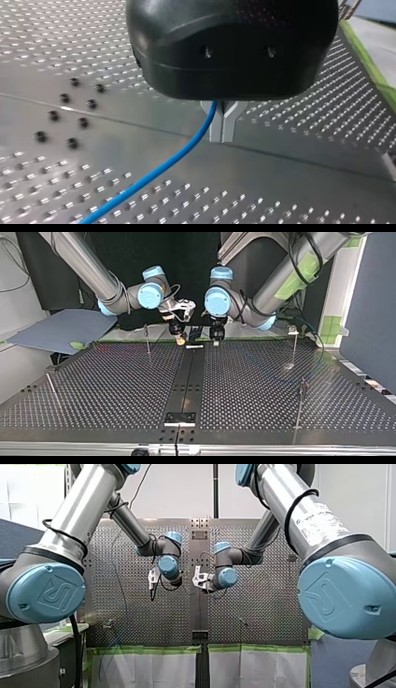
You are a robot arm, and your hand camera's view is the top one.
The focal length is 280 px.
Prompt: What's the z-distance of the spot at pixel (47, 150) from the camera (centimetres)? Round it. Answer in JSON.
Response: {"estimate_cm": 27}

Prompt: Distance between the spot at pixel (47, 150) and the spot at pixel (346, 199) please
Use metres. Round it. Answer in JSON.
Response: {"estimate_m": 0.33}

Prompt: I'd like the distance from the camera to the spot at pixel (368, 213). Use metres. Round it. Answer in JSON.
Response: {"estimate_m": 0.33}

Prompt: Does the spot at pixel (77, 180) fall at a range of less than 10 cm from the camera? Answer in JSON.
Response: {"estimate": false}

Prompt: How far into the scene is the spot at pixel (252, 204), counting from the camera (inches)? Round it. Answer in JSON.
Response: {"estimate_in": 12}

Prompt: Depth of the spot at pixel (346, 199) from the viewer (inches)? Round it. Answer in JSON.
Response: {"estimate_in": 13}

